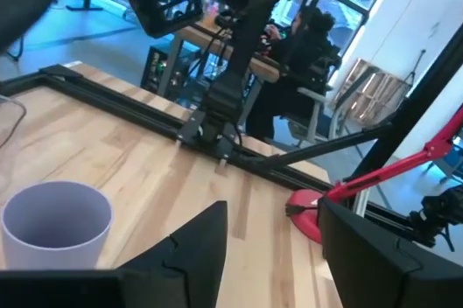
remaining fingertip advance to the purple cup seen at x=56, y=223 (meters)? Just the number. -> 0.133
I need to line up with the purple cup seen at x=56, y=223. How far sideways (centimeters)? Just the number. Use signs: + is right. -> -19.8
